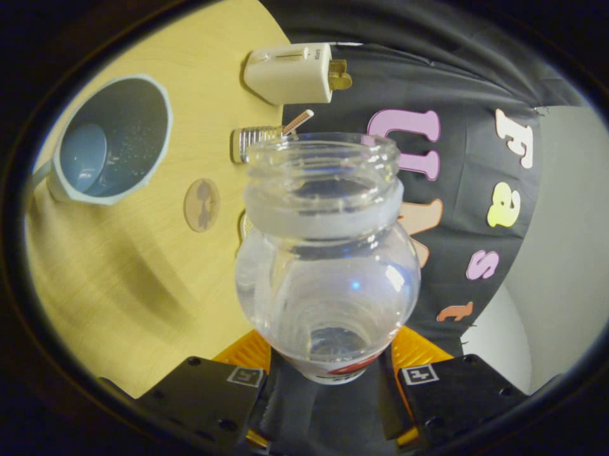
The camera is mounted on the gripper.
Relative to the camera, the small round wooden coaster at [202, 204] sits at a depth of 295 millimetres.
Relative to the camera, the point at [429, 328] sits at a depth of 944 millimetres.
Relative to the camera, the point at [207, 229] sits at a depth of 311 millimetres.
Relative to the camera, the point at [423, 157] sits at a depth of 679 millimetres.
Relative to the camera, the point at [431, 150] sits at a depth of 663 millimetres.
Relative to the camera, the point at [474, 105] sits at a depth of 530 millimetres.
